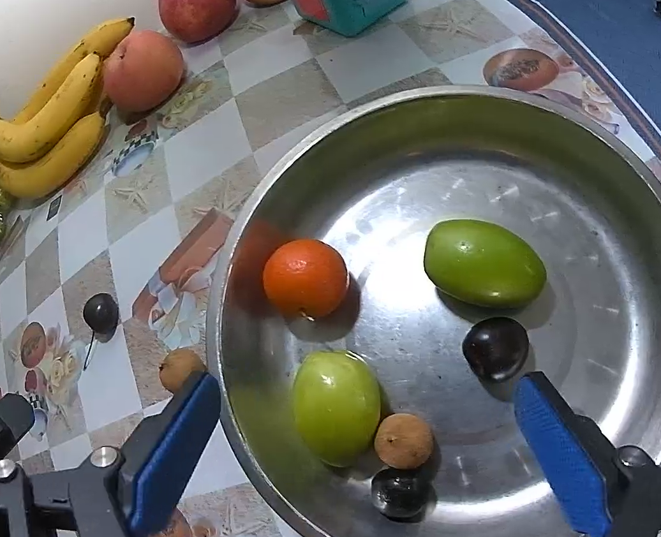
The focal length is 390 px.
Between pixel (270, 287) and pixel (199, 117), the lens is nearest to pixel (270, 287).
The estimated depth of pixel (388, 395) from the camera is 0.179 meters.
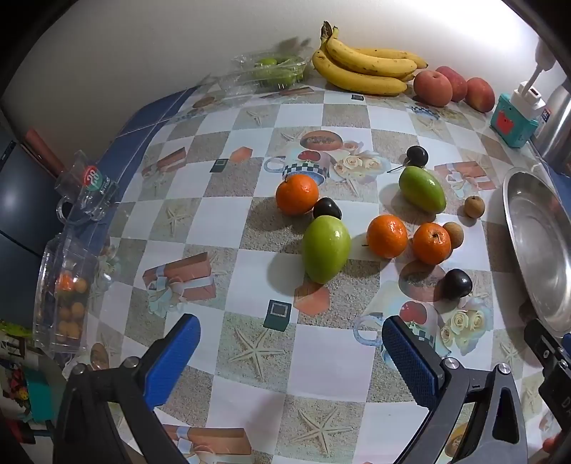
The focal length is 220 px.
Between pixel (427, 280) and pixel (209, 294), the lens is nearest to pixel (427, 280).
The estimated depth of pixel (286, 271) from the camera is 0.195 meters.
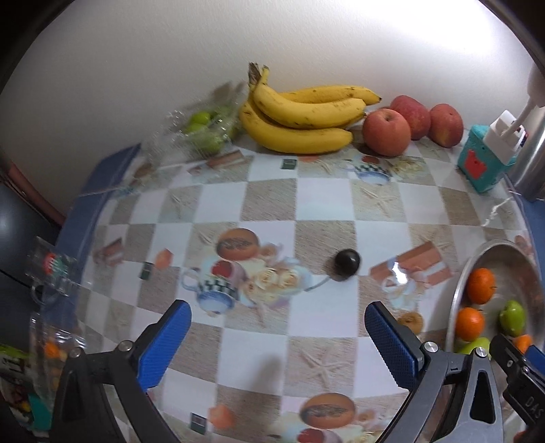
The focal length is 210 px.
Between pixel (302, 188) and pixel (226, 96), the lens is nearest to pixel (302, 188).
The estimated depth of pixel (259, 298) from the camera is 0.205 meters.
